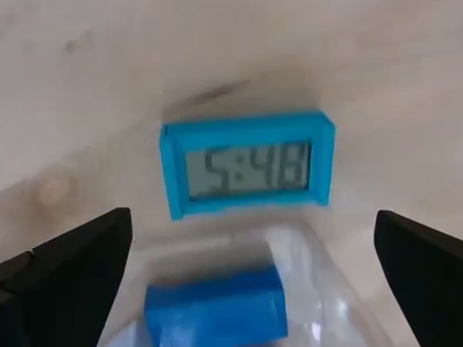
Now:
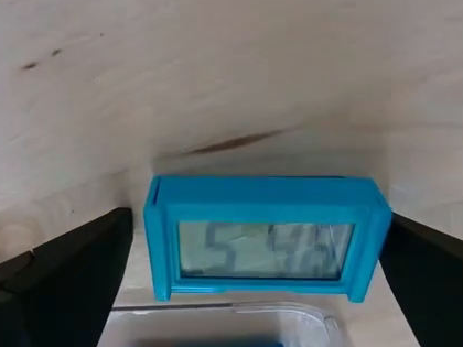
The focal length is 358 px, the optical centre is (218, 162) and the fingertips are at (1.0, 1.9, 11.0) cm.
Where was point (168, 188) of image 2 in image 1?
[174, 129]
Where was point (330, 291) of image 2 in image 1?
[303, 198]
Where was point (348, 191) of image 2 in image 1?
[302, 114]
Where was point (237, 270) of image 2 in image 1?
[231, 189]
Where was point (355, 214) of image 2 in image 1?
[310, 128]
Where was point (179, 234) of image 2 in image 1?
[185, 162]
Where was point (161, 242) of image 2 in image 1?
[173, 171]
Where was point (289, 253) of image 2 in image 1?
[268, 171]
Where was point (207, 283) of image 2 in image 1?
[210, 204]
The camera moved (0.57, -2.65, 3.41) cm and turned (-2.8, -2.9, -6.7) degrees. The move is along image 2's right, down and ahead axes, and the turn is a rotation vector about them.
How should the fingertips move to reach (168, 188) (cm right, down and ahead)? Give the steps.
Match in image 1: (174, 129)
Lens distortion: small
Corrected for the turn = (174, 129) rotated by (2.8, 2.9, 6.7) degrees = (197, 108)
Shift in y = 108 − 188 = -80 px
Pixels from centre = 108 − 162 = -54 px
Depth = (focal length × move down − pixels from centre × move ahead) ÷ shift = (358 × (-2.65) − (-54) × 3.41) ÷ (-80) = (-948.7 − (-184.14)) ÷ (-80) = -764.56 ÷ (-80) = 9.6 cm
Right of the camera = (x − centre x) × depth ÷ focal length = (168 − 218) × 9.6 ÷ 358 = -1.3 cm
Down from the camera = (y − centre y) × depth ÷ focal length = (188 − 162) × 9.6 ÷ 358 = 0.7 cm
From the fingertips = (right, down, depth) − fingertips = (-1.3, 0.7, 9.6) − (1.0, 1.9, 11.0) = (-2.3, -1.2, -1.4) cm
Between the fingers? maybe
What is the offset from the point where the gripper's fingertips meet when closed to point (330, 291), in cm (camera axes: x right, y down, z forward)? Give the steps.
Match in image 1: (303, 198)
Lens distortion: small
Corrected for the turn = (303, 198) rotated by (2.8, 2.9, 6.7) degrees = (318, 192)
Shift in y = 192 − 291 = -99 px
Pixels from centre = 192 − 162 = 30 px
Depth = (focal length × move down − pixels from centre × move ahead) ÷ shift = (358 × (-2.65) − 30 × 3.41) ÷ (-99) = (-948.7 − 102.3) ÷ (-99) = -1051 ÷ (-99) = 10.6 cm
Right of the camera = (x − centre x) × depth ÷ focal length = (330 − 218) × 10.6 ÷ 358 = 3.3 cm
Down from the camera = (y − centre y) × depth ÷ focal length = (291 − 162) × 10.6 ÷ 358 = 3.8 cm
From the fingertips = (right, down, depth) − fingertips = (3.3, 3.8, 10.6) − (1.0, 1.9, 11.0) = (2.3, 1.9, -0.4) cm
Between the fingers? maybe
